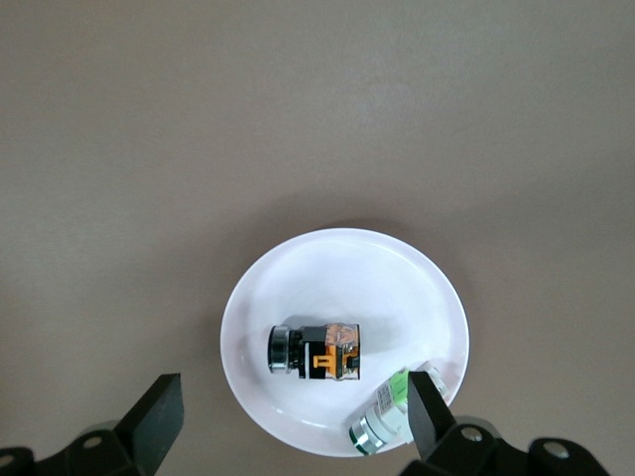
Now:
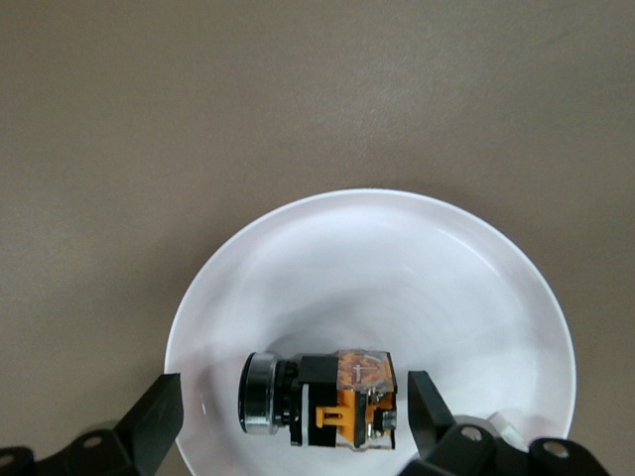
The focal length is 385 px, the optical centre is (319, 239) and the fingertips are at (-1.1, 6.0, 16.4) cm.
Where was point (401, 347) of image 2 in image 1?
[366, 320]
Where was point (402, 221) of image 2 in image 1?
[365, 245]
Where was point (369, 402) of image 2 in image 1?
[344, 352]
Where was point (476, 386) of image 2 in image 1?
[413, 343]
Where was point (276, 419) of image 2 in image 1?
[290, 364]
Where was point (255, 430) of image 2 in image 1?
[277, 371]
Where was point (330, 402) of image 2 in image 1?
[322, 352]
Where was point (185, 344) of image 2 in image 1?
[231, 322]
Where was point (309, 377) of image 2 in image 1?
[308, 339]
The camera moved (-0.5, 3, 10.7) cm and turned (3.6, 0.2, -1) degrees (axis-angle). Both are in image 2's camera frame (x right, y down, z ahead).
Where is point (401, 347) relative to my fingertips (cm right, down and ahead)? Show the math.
Same point in image 1: (366, 320)
Lens distortion: small
Corrected for the turn = (366, 320) rotated by (-3.6, -0.2, 1) degrees = (364, 346)
Shift in x = 364 - 401 = -37 px
Pixels from centre = 364 - 319 = 45 px
Depth = (focal length * move right - pixels from centre * move ahead) / shift = (385 * (-0.5) - 45 * 10.7) / (-37) = (-192.5 - 481.5) / (-37) = -674 / (-37) = 18.2 cm
Right of the camera = (x - centre x) * depth / focal length = (401 - 319) * 18.2 / 385 = 3.9 cm
Down from the camera = (y - centre y) * depth / focal length = (347 - 239) * 18.2 / 385 = 5.1 cm
From the fingertips = (right, down, depth) - fingertips = (3.9, 5.1, 18.2) - (-1.1, 6.0, 16.4) = (5.0, -0.9, 1.8) cm
Between the fingers? no
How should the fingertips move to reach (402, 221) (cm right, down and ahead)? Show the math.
Same point in image 1: (365, 245)
Lens distortion: small
Corrected for the turn = (365, 245) rotated by (-3.6, -0.2, 1) degrees = (363, 270)
Shift in y = 270 - 221 = 49 px
Pixels from centre = 270 - 239 = 31 px
Depth = (focal length * move down - pixels from centre * move ahead) / shift = (385 * 3 - 31 * 10.7) / 49 = (1155 - 331.7) / 49 = 823.3 / 49 = 16.8 cm
Right of the camera = (x - centre x) * depth / focal length = (402 - 319) * 16.8 / 385 = 3.6 cm
Down from the camera = (y - centre y) * depth / focal length = (221 - 239) * 16.8 / 385 = -0.8 cm
From the fingertips = (right, down, depth) - fingertips = (3.6, -0.8, 16.8) - (-1.1, 6.0, 16.4) = (4.7, -6.8, 0.4) cm
Between the fingers? no
